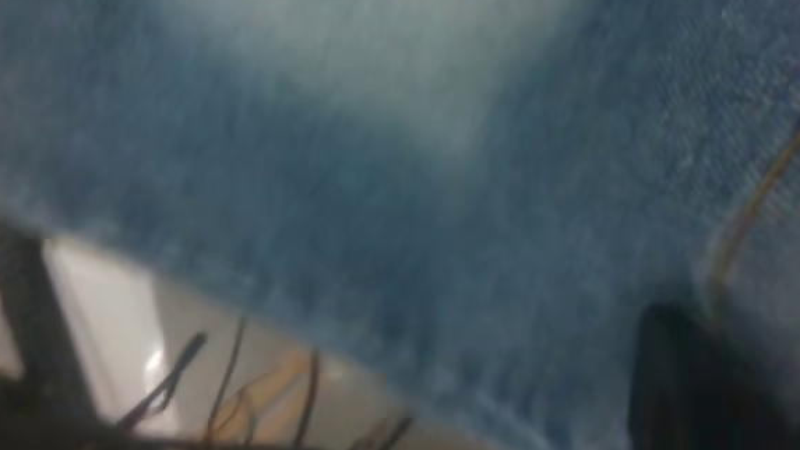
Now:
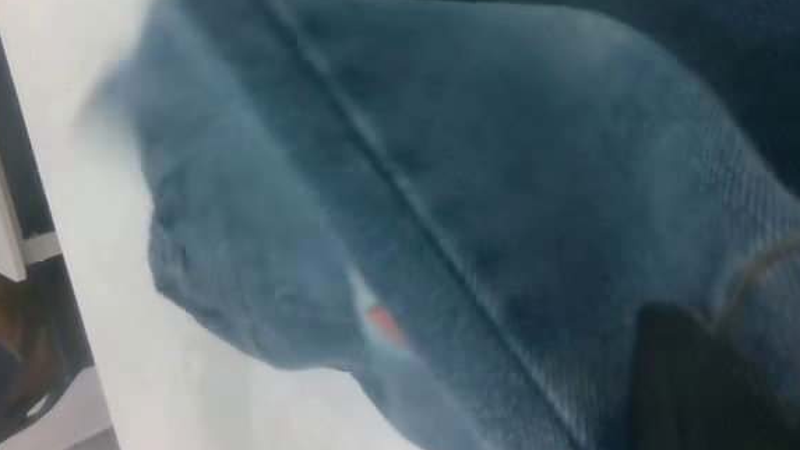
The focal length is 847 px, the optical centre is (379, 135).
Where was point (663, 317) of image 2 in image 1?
on the gripper
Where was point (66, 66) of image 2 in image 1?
out of view
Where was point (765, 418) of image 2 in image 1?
on the gripper
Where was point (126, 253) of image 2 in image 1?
out of view
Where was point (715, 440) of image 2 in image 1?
on the gripper
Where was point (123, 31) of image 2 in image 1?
out of view
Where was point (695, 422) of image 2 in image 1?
on the gripper
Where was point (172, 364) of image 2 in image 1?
out of view
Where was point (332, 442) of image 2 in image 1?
out of view
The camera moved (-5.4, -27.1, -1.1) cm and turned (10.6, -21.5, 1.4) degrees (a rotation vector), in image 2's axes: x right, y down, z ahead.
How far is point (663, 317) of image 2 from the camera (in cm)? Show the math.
In image 1: it moves with the camera, so can't triangulate
Depth by eye ≈ 12.0 cm
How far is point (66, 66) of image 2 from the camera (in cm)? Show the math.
In image 1: out of view, so can't triangulate
Depth by eye ≈ 71.6 cm
